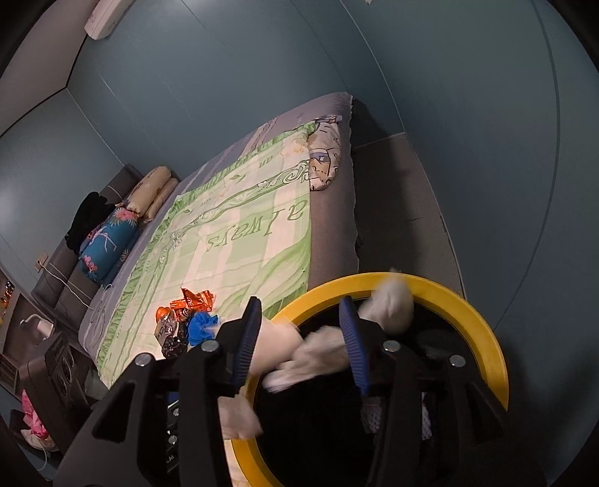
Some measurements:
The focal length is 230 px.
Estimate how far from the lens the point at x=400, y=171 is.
117 cm
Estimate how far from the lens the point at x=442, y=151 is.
53 cm
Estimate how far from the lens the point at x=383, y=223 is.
99 cm
